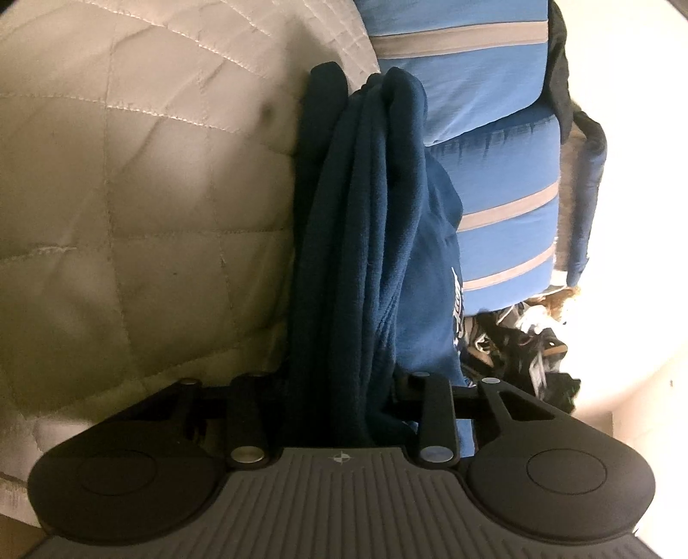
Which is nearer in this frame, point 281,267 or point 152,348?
point 152,348

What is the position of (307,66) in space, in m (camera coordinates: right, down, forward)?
(-0.023, -0.151, 0.181)

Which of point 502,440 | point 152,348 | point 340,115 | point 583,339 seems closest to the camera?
point 502,440

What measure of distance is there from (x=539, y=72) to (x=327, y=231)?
0.53 m

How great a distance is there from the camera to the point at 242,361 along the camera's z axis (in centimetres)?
11.4

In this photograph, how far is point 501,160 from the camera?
1.583 feet

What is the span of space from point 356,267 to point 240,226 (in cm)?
4.7

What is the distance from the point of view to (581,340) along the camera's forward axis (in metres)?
1.35

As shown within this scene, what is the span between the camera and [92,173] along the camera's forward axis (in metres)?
0.06

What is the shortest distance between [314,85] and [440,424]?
0.19m

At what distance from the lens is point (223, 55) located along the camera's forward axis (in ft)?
0.34

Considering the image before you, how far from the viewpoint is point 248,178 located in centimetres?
12.2

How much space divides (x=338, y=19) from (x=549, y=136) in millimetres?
437

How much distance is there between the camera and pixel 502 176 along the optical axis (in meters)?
0.51

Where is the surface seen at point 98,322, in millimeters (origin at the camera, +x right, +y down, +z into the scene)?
(-63, 10, 64)

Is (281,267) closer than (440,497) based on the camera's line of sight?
No

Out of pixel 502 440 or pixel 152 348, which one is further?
pixel 152 348

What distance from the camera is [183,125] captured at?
0.09 m

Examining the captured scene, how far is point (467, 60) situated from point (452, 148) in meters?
0.17

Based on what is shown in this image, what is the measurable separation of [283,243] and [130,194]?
7.8cm

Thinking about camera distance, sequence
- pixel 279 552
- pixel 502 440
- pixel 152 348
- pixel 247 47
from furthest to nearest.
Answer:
pixel 247 47
pixel 152 348
pixel 502 440
pixel 279 552

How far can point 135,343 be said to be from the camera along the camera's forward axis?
0.07 meters

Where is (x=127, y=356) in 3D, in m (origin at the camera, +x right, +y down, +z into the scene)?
(-0.060, 0.020, 0.072)
